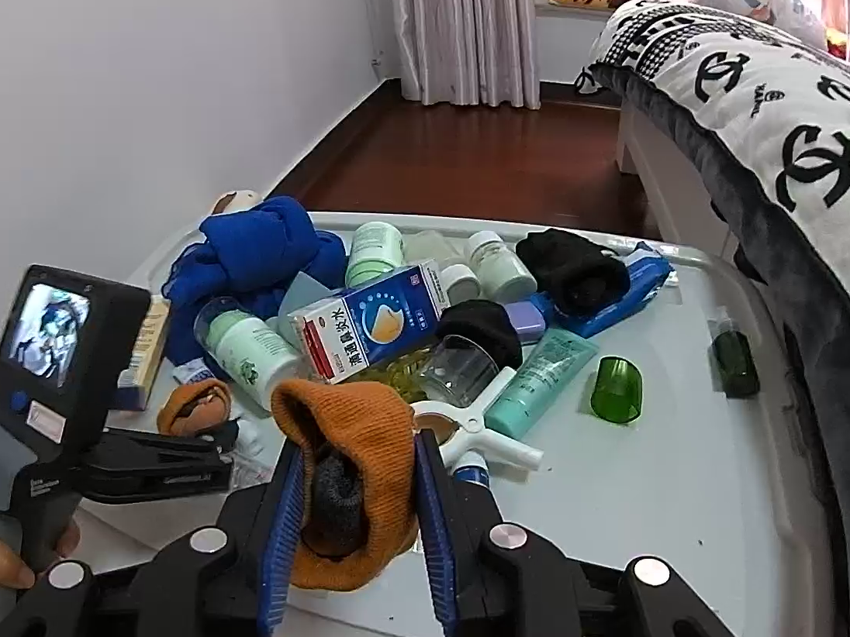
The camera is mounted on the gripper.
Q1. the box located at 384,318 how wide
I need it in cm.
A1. 5.3

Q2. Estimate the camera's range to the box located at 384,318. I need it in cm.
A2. 32.2

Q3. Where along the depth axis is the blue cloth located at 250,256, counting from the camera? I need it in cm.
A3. 35.3

